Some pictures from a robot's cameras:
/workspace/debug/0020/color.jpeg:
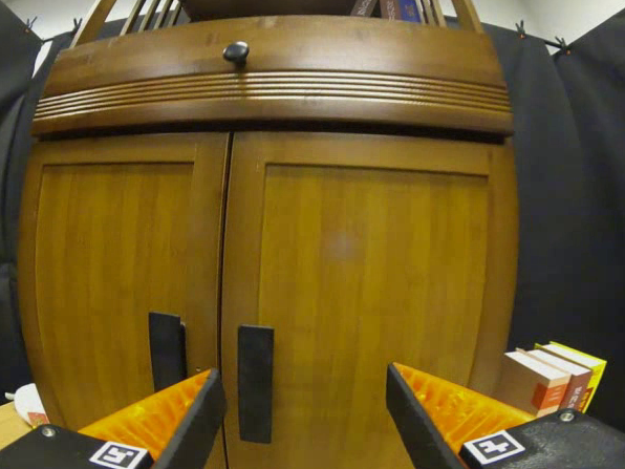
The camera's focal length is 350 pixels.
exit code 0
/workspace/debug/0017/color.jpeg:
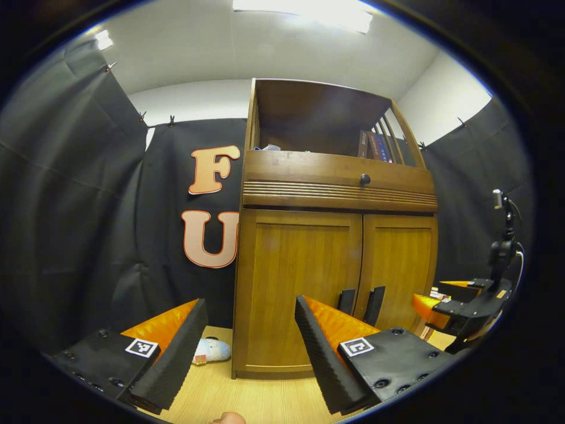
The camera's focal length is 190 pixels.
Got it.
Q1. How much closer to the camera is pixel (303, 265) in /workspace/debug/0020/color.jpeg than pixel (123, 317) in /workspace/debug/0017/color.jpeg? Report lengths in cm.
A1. 22.3 cm

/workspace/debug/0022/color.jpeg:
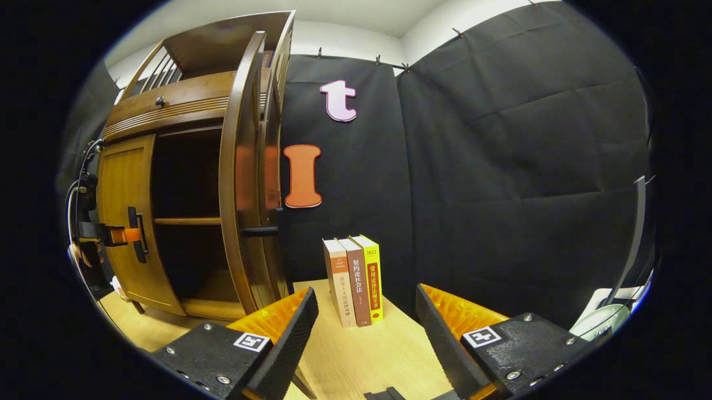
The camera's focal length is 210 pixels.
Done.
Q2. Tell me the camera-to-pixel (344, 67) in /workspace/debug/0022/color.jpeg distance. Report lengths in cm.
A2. 113.4 cm

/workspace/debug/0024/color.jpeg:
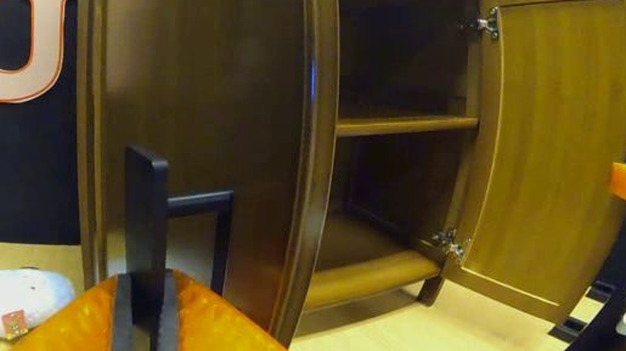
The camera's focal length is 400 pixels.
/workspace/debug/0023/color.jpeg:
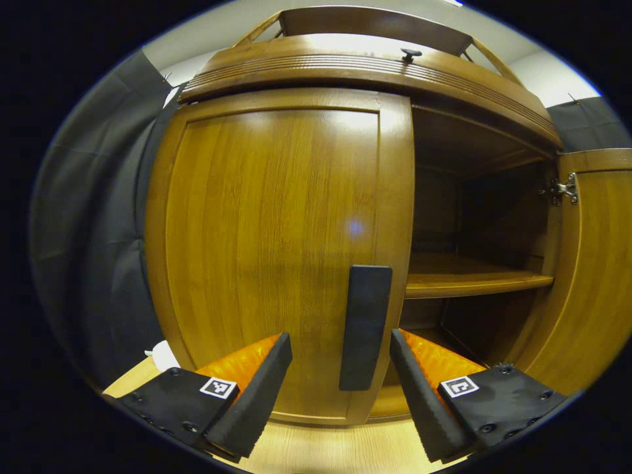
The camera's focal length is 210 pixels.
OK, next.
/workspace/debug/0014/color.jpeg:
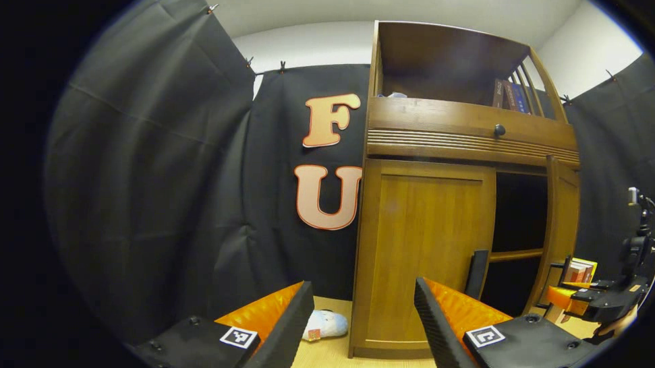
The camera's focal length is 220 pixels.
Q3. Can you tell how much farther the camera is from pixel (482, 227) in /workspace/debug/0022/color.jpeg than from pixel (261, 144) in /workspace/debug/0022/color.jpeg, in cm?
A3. 36.5 cm

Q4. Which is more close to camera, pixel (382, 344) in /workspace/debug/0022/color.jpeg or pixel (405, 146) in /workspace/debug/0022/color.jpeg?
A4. Pixel (382, 344) in /workspace/debug/0022/color.jpeg

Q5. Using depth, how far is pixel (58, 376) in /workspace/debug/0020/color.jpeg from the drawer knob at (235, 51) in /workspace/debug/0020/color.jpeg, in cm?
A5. 51.1 cm

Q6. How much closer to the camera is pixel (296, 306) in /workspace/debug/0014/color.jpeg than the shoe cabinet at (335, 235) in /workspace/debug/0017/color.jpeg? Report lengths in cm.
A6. 31.6 cm

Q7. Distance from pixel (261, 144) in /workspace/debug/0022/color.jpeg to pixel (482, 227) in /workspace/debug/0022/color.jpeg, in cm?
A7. 88.0 cm

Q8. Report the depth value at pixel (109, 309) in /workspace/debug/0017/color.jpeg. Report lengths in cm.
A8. 48.0 cm

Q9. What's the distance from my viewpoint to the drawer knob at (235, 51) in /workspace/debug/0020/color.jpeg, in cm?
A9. 29.7 cm

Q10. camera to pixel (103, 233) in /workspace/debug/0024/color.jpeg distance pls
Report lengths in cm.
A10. 35.8 cm

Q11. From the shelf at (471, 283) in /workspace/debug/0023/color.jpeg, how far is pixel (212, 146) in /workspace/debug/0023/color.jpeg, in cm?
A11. 32.9 cm

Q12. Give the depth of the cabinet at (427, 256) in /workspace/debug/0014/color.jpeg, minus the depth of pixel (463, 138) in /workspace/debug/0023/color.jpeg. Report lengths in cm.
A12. 16.0 cm

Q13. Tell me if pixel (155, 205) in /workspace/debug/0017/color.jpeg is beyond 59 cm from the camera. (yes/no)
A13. Yes

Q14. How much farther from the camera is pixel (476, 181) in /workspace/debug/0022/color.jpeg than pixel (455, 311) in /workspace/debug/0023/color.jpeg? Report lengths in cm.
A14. 33.0 cm

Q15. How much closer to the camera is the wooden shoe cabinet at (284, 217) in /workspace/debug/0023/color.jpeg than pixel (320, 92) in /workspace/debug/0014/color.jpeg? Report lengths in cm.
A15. 94.2 cm

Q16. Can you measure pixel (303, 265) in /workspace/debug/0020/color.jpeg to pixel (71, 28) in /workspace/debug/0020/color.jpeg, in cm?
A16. 152.2 cm

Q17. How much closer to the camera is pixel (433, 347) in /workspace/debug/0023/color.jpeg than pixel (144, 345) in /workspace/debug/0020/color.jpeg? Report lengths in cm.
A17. 21.6 cm

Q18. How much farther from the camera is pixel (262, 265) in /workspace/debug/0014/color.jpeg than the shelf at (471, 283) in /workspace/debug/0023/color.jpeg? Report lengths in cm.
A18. 82.5 cm

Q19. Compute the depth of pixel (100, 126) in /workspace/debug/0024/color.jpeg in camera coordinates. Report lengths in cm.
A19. 32.2 cm

